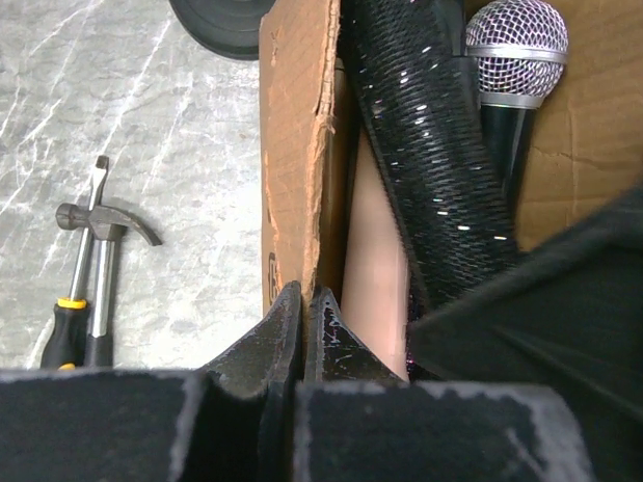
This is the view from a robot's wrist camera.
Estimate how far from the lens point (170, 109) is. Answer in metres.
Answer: about 0.308 m
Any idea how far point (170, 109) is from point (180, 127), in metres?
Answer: about 0.014 m
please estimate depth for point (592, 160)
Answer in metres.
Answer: about 0.203 m
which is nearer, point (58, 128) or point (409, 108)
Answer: point (409, 108)
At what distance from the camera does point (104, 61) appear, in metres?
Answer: about 0.309 m
